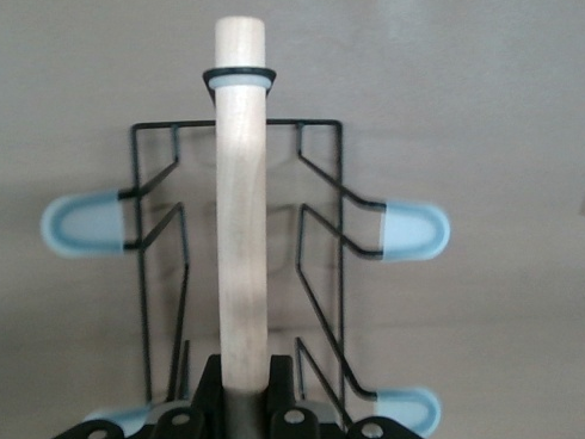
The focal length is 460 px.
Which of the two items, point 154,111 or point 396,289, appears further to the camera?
point 396,289

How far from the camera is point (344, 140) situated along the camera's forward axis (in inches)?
11.96

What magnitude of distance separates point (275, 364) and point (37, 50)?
244mm

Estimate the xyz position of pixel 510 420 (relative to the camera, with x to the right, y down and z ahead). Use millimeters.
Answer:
(167, 154, 361)

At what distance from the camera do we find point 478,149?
1.031ft

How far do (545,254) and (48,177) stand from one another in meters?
0.344

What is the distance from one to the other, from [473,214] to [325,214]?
0.341 ft

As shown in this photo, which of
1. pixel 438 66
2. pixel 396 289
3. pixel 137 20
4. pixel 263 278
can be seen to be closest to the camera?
pixel 263 278

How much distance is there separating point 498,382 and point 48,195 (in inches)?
13.64

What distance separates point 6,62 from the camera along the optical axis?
0.274 m

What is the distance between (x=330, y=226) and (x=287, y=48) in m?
0.118

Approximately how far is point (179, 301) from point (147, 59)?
159mm

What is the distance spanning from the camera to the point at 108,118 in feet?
0.940

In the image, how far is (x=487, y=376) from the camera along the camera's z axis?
1.152 feet

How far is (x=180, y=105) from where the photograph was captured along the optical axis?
0.949 feet

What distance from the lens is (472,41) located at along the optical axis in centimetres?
29.9

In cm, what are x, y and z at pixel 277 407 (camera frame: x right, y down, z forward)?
(-0.4, 5.1, 12.7)

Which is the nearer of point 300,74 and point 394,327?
point 300,74

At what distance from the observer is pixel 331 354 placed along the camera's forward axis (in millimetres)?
334

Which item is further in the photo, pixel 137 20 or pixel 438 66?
pixel 438 66

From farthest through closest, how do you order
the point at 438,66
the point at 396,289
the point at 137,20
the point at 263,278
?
the point at 396,289 → the point at 438,66 → the point at 137,20 → the point at 263,278

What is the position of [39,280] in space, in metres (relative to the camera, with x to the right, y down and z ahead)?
(-0.168, 0.041, 0.303)

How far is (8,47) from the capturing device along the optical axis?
0.272m
